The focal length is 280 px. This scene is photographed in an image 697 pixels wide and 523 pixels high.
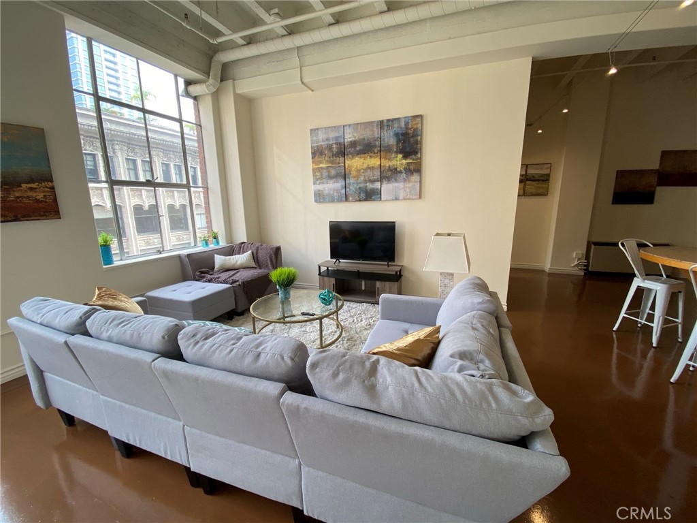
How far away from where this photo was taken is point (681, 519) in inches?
50.3

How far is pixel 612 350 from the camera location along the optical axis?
105 inches

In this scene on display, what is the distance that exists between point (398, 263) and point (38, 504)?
3815mm

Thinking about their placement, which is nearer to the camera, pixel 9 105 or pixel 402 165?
pixel 9 105

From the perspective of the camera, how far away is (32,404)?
2.13 m

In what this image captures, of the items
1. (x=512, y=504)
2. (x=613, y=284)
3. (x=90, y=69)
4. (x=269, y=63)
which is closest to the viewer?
(x=512, y=504)

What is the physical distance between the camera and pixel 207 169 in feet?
14.8

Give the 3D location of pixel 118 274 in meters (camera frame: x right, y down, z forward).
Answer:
(-2.66, 0.15, 3.22)

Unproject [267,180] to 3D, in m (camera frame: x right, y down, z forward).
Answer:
(-1.37, -1.37, 4.73)

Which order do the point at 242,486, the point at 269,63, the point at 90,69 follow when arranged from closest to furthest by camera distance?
the point at 242,486 < the point at 90,69 < the point at 269,63

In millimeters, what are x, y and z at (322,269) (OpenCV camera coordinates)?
(-407, 125, 4441)

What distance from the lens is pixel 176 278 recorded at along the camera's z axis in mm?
3912

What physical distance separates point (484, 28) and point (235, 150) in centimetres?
362

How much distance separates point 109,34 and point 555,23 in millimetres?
4639

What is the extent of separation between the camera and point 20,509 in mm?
1372

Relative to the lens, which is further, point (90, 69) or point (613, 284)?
point (613, 284)

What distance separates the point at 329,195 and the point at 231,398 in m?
3.59

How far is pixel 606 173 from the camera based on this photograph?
5180mm

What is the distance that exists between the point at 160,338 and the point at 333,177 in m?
3.43

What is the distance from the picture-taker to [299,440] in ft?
3.49

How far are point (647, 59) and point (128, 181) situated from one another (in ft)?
25.8

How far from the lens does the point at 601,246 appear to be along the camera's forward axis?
5211 mm
